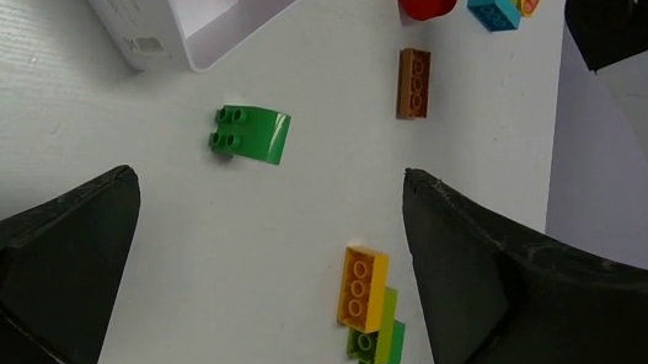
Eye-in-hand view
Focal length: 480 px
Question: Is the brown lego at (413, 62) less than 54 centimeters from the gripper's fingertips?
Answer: yes

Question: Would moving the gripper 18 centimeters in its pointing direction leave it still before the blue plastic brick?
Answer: yes

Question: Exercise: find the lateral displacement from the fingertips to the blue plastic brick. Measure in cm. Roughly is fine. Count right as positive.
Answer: 22

